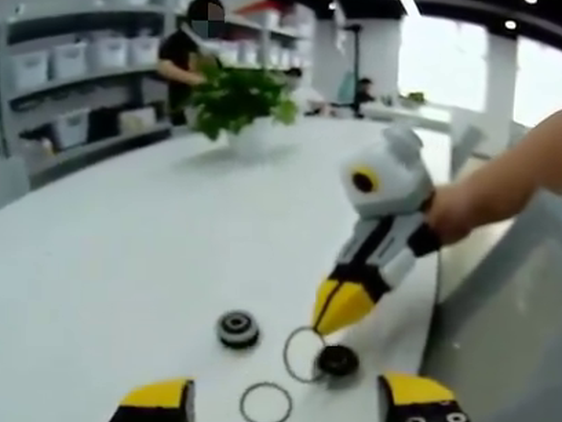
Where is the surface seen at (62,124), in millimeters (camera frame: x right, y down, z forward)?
(-1636, -707, 1704)

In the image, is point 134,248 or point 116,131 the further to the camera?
point 116,131

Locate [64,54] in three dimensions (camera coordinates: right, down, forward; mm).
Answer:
(-1479, -1141, 1401)

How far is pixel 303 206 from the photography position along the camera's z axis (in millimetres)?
565

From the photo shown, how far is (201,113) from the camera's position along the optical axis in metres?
0.85

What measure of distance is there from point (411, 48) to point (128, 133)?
185.72 inches

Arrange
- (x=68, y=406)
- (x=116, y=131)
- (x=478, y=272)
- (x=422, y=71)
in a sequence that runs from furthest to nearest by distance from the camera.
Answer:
(x=422, y=71)
(x=116, y=131)
(x=478, y=272)
(x=68, y=406)

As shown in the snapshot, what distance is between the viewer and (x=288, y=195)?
0.62 meters

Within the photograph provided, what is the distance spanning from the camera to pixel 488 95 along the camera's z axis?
3850 millimetres

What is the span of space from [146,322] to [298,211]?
33.7 centimetres

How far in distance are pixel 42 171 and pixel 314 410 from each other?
2659 millimetres

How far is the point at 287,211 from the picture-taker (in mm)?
545

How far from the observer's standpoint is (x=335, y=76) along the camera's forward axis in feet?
16.14

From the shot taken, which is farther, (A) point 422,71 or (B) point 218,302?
(A) point 422,71

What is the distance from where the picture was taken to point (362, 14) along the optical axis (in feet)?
14.65

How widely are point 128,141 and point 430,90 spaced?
469.2 cm

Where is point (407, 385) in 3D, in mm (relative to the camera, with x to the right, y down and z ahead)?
(47, 62, 86)

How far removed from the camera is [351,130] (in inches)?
56.49

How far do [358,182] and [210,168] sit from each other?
2.078ft

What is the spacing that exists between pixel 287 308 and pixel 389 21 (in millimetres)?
5730

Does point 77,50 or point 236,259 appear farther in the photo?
point 77,50

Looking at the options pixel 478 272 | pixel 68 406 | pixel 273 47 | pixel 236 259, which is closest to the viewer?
pixel 68 406

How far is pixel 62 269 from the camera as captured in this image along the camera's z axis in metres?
0.38
